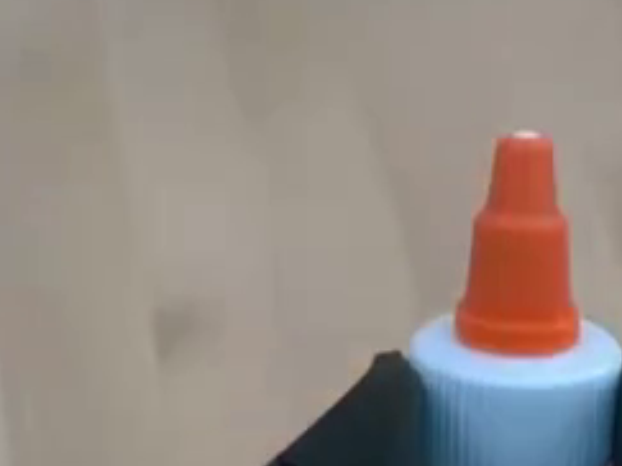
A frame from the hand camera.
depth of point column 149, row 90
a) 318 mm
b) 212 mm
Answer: a
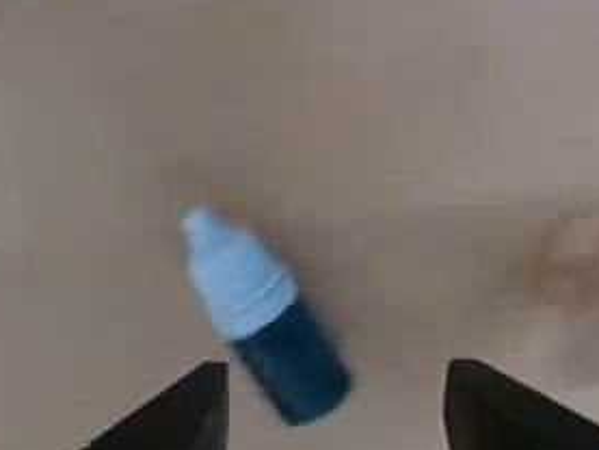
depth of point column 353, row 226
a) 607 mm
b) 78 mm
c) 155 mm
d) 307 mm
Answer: c
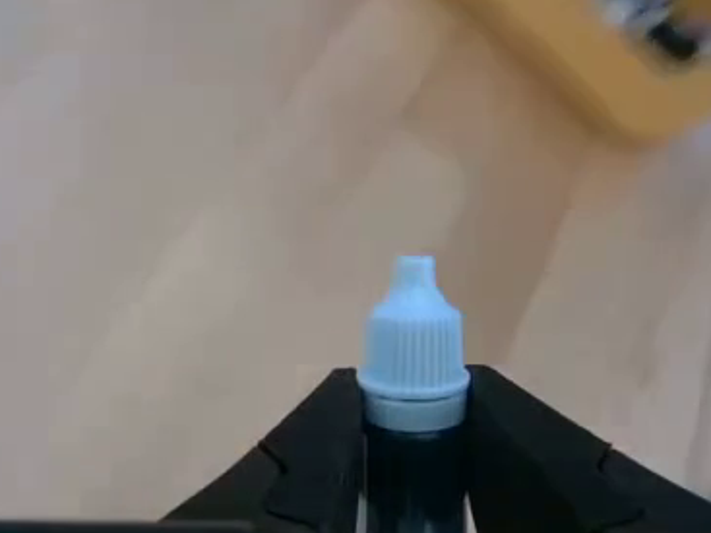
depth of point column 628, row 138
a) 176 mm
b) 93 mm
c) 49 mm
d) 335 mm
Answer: d
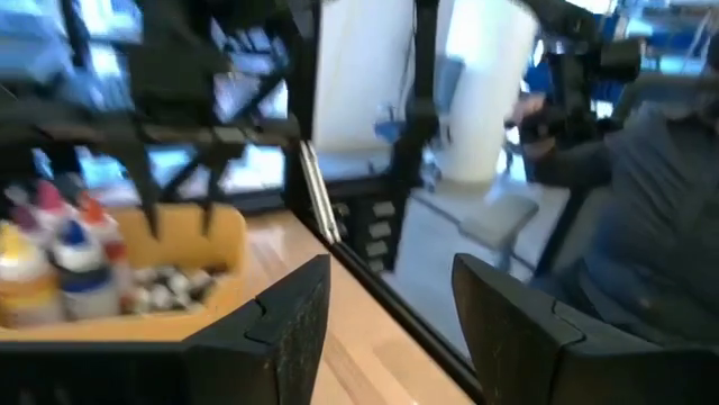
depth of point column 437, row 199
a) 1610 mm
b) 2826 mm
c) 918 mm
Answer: b
